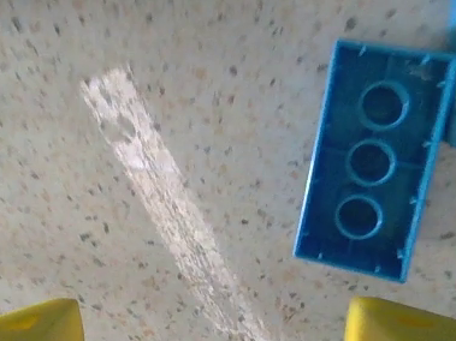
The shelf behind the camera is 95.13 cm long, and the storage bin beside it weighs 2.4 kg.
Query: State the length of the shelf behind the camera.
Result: The shelf behind the camera is 95.13 cm long.
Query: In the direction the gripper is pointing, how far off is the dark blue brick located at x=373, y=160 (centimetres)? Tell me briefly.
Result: Still 4.7 cm.
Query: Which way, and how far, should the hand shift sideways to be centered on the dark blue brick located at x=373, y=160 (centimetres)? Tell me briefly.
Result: Probably 4.5 cm to the right.
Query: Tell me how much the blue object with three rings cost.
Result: can't tell from the photo
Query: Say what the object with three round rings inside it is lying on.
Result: a speckled surface
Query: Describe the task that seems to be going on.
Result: picking up toy bricks
